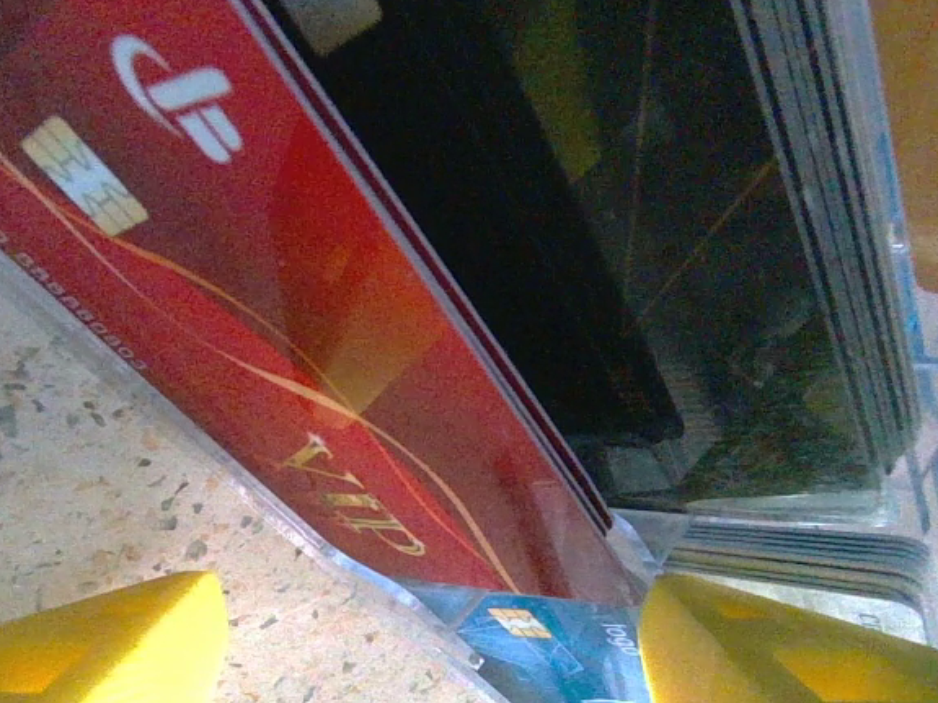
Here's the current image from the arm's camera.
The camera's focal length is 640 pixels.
[request] If this image were rotated a full 360 degrees, on which side of the red card near [240, 307] would the blue card near [552, 667] be, right or left?
A) left
B) right
[reply] B
[request] To set a block down between the blue card near [552, 667] and the red card near [240, 307] in the image, which side of the blue card near [552, 667] should it go on, left or right?
A) left
B) right
[reply] A
[request] If a photographer sorted just the blue card near [552, 667] and the red card near [240, 307] into near and far layers, would the red card near [240, 307] go in the background or the foreground?
A) the foreground
B) the background
[reply] A
